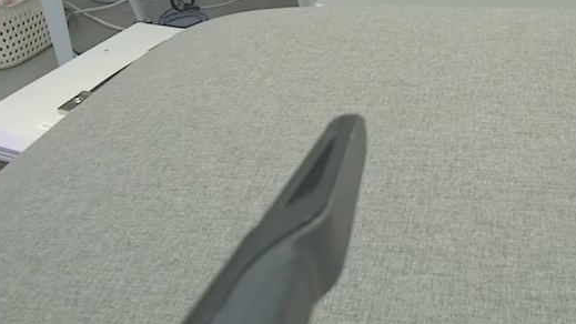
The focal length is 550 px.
**Going by depth from the camera, is pixel (424,182) the nearer one relative to pixel (512,66)?
(A) Yes (B) No**
(A) Yes

**Work out how far pixel (517,163) is from the camera's viewpoint.
(A) 451 mm (B) 271 mm (C) 98 mm (D) 163 mm**
(B) 271 mm

**What's the camera depth reading for pixel (107,273)?
(A) 536 mm (B) 295 mm**
(B) 295 mm

**Give the depth of pixel (81,230) relative to the camera.
(A) 541 mm (B) 195 mm (C) 900 mm (D) 325 mm**
(D) 325 mm

**How far do you reckon pixel (424,182) is from pixel (81,230)?
(A) 584 mm (B) 324 mm (C) 99 mm (D) 179 mm**
(D) 179 mm

**Pixel (293,72) — depth?
(A) 93 mm (B) 399 mm (C) 151 mm (D) 246 mm**
(B) 399 mm

**How far do you reckon pixel (517,163) is from pixel (108,101)?
(A) 597 mm (B) 157 mm (C) 81 mm (D) 306 mm**
(D) 306 mm

